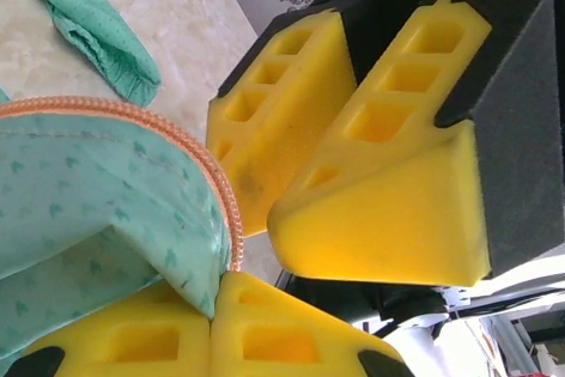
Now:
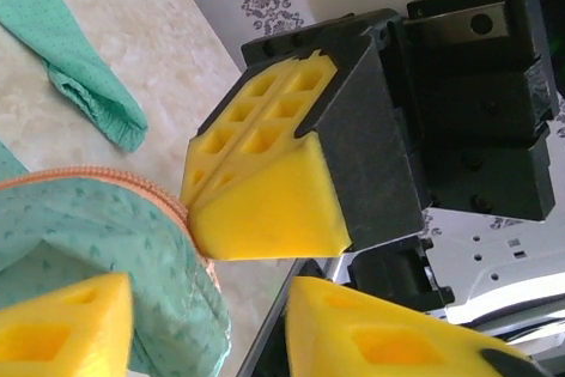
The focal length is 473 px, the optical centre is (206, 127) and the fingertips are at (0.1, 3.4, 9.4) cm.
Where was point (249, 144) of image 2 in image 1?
[353, 125]
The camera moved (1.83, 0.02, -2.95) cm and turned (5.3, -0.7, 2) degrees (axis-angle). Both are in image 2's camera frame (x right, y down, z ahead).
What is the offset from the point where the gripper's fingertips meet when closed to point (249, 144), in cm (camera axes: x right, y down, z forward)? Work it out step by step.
Match in image 1: (353, 125)
Lens distortion: small
With the camera's turn undone = (353, 125) rotated by (-5.3, 0.7, -2) degrees = (360, 164)
Parallax in x = 360 - 249 = 111 px
Pixels from centre = 360 - 206 = 154 px
Depth = (focal length * move right - pixels from centre * move ahead) / parallax = (473 * 1.83 - 154 * (-2.95)) / 111 = (865.59 - (-454.3)) / 111 = 1319.89 / 111 = 11.9 cm
Right of the camera = (x - centre x) * depth / focal length = (249 - 206) * 11.9 / 473 = 1.1 cm
Down from the camera = (y - centre y) * depth / focal length = (144 - 127) * 11.9 / 473 = 0.4 cm
From the fingertips = (right, down, depth) - fingertips = (1.1, 0.4, 11.9) - (0.1, 3.4, 9.4) = (1.0, -3.0, 2.5) cm
Would the fingertips close on that exact spot? no
